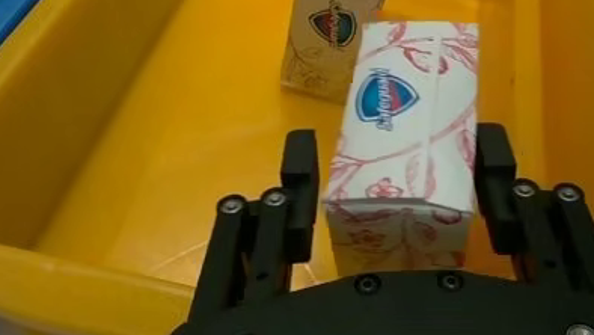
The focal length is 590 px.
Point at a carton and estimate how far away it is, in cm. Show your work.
Location: (404, 138)
Edge pixels: (338, 146), (474, 150)
Span in the image = √((474 - 338)² + (150 - 146)²) = 136 px
True span ≈ 3.4 cm
Distance = focal length × true span / span in the image = 590 × 3.4 / 136 = 14.8 cm
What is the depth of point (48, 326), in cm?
14.1
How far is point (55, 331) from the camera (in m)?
0.14
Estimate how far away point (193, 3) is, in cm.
30.7
